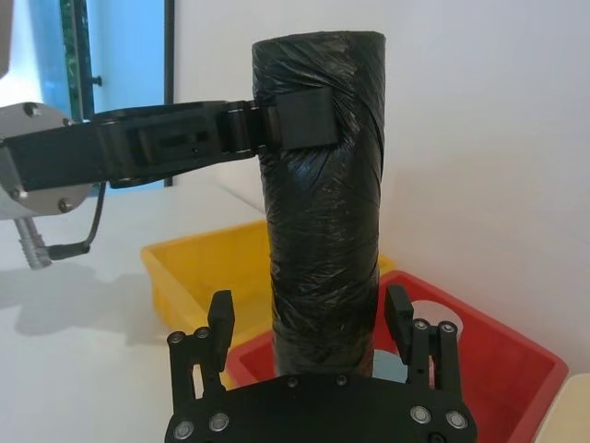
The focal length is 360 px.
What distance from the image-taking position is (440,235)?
0.432 metres

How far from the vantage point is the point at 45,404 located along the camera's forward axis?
28.2 cm

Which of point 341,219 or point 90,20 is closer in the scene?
point 341,219

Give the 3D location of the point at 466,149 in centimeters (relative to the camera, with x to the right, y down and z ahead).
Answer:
(18.5, -7.9, 39.4)

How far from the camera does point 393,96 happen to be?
0.449 m

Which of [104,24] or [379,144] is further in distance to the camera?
[104,24]

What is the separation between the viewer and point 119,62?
3.653 ft

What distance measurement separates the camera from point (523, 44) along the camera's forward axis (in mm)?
335

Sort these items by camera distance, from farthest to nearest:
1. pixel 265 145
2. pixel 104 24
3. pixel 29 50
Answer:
pixel 29 50 → pixel 104 24 → pixel 265 145

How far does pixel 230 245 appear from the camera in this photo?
17.75 inches

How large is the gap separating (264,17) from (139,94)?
599 millimetres

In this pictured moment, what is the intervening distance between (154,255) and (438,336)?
12.46 inches

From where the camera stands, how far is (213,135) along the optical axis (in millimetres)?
117

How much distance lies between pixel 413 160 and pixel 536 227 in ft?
0.496

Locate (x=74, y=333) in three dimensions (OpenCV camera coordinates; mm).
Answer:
(-218, 109, 351)

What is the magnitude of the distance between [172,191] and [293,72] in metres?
0.638

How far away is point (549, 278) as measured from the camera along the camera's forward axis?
1.165ft
